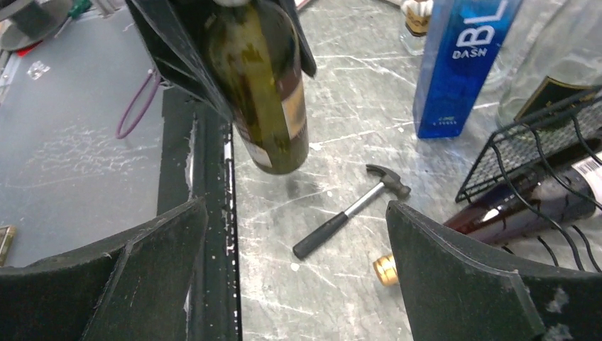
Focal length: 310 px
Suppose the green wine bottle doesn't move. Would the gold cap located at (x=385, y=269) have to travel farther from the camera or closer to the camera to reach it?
Closer.
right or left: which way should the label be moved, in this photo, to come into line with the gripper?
Left.
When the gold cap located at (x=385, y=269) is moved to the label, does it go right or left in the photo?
Right.
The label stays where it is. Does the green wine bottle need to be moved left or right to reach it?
Right.
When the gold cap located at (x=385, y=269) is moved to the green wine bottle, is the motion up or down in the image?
Up.
